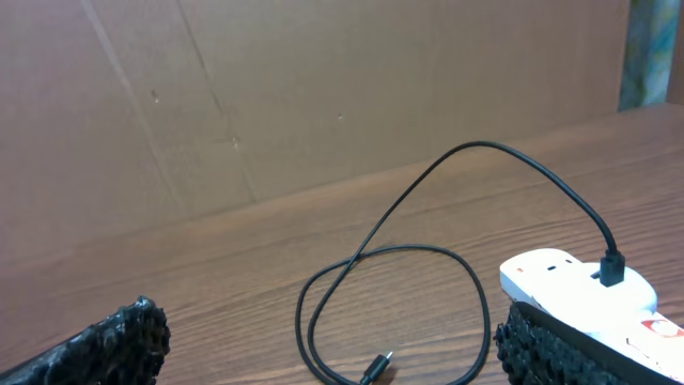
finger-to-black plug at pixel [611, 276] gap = 22.8 cm.
